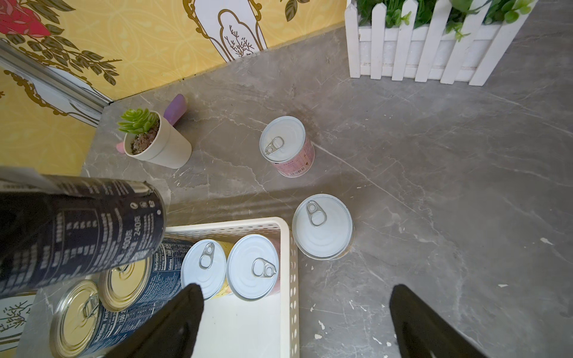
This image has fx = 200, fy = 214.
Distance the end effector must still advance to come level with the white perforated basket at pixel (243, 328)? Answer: 11.1 centimetres.
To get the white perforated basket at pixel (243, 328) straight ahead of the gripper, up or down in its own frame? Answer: Down.
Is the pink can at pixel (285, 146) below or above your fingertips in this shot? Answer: Above.
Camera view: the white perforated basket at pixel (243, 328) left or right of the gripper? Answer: Left.
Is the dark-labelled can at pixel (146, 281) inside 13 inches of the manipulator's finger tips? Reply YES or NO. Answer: YES.
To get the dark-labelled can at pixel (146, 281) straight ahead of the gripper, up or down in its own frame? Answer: Down.
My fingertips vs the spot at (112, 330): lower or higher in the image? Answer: Higher.
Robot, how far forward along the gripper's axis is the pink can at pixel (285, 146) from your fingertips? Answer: 23.4 centimetres.
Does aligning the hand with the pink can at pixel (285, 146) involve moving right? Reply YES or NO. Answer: NO.
